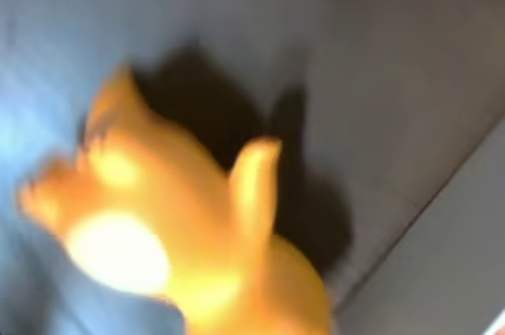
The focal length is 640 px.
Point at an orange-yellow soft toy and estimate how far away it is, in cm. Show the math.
Location: (158, 223)
Edge pixels: (149, 294), (278, 148)
Span in pixels = sqrt((278 - 149)^2 + (294 - 148)^2) = 195 px
Actual span: about 7.4 cm
Depth = focal length * actual span / span in pixels = 640 * 7.4 / 195 = 24.3 cm
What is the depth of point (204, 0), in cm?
27.2
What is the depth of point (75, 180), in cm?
22.9
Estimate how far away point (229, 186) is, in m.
0.252
